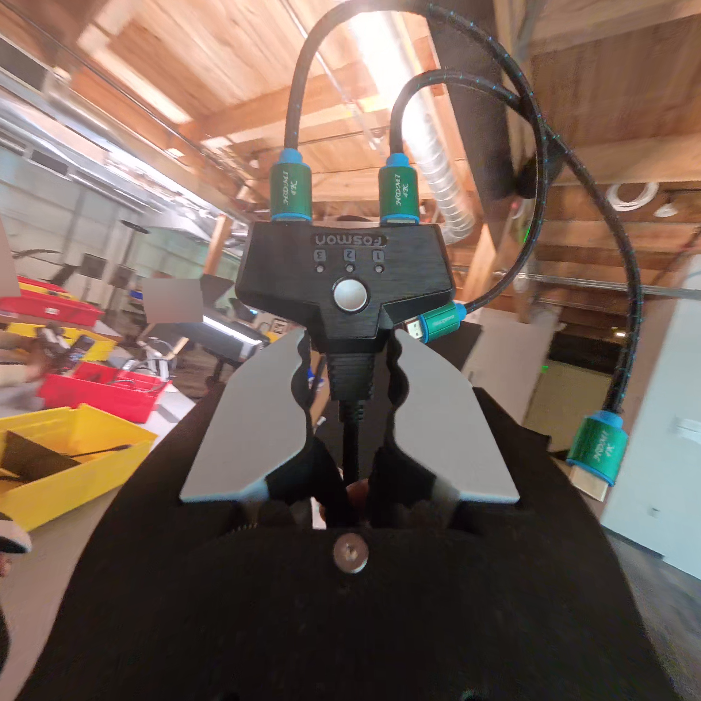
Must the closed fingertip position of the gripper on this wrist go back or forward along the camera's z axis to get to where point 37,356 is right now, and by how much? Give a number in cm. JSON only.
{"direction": "forward", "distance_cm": 78.3}

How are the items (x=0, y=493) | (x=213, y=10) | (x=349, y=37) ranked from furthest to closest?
(x=213, y=10) > (x=349, y=37) > (x=0, y=493)

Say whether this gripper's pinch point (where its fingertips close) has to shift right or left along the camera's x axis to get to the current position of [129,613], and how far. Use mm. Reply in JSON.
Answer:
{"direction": "left", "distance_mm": 32}

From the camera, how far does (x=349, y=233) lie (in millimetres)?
137

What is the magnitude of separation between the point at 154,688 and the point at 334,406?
2.389 ft

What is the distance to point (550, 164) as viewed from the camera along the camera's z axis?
2.27 meters

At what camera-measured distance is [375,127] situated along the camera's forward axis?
312.1 cm

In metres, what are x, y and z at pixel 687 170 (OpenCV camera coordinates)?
(2.499, -1.332, 2.179)

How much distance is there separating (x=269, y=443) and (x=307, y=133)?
442.5 centimetres

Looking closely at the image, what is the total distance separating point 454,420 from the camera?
8.1 cm

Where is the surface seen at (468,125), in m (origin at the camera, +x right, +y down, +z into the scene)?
(0.628, -1.199, 1.564)

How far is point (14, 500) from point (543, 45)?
9.393 feet

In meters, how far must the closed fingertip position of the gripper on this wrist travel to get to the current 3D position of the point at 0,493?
0.75

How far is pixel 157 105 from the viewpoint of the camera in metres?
4.00

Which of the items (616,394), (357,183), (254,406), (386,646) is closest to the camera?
(386,646)

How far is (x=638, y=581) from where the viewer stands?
8.423ft

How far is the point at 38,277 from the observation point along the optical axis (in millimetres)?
4601

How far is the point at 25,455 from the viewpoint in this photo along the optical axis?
0.55m

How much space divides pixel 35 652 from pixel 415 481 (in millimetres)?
550

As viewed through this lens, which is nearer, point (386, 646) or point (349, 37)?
point (386, 646)

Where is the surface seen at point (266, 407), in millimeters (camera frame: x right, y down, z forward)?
(-24, 16, 84)

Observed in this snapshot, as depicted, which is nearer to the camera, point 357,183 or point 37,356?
point 37,356

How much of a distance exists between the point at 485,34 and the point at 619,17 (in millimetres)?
2404

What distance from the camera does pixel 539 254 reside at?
14.964ft

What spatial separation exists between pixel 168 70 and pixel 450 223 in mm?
3600

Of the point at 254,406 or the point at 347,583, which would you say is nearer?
the point at 347,583

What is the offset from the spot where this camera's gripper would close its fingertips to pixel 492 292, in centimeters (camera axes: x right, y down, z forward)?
(8.5, -2.6, 3.0)
